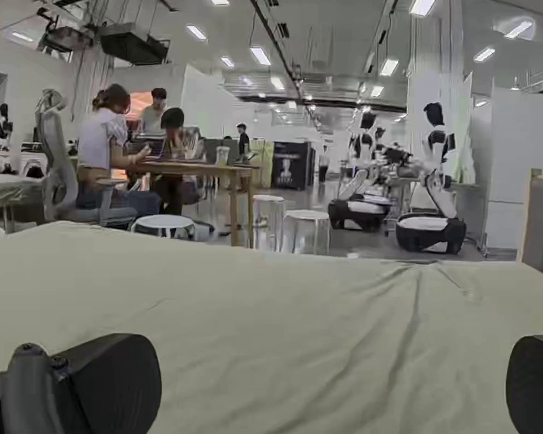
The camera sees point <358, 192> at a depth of 4274mm.
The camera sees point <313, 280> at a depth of 844mm.
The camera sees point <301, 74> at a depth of 7417mm.
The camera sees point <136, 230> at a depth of 1549mm.
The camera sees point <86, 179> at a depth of 1717mm.
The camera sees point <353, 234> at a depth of 3648mm.
